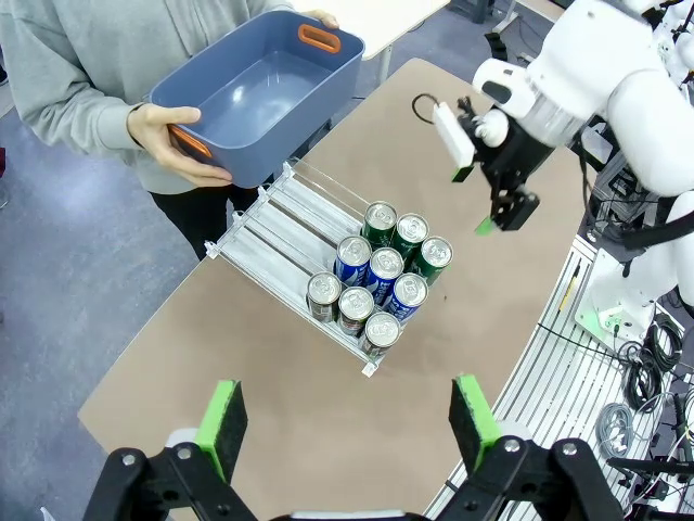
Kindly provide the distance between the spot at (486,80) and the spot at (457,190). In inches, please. around 18.1 in
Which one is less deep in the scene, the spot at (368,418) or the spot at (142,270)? the spot at (368,418)
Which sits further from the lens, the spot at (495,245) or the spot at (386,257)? the spot at (495,245)
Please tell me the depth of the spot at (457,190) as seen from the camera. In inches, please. around 31.8 in
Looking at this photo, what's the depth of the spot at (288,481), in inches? around 22.6 in
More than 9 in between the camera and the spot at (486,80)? yes
